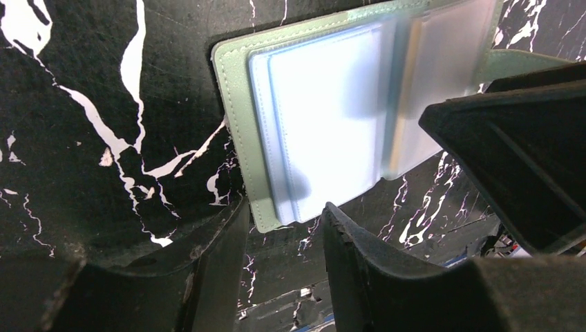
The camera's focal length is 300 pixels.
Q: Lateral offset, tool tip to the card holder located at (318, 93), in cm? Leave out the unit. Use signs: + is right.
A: +1.6
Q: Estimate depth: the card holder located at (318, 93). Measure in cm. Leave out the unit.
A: 13.3
